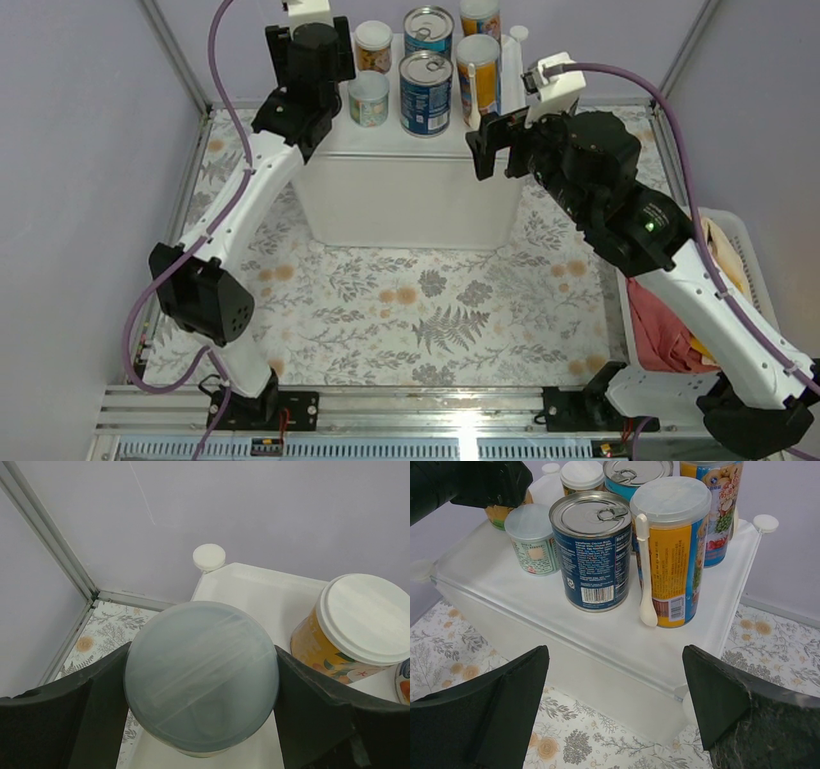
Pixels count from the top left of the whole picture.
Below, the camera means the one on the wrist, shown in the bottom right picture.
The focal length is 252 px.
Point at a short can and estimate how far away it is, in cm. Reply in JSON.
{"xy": [531, 544], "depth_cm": 30.1}
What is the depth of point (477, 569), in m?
0.350
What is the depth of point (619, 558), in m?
0.259
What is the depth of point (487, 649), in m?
0.624
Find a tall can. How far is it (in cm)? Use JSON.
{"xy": [676, 557], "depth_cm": 21.4}
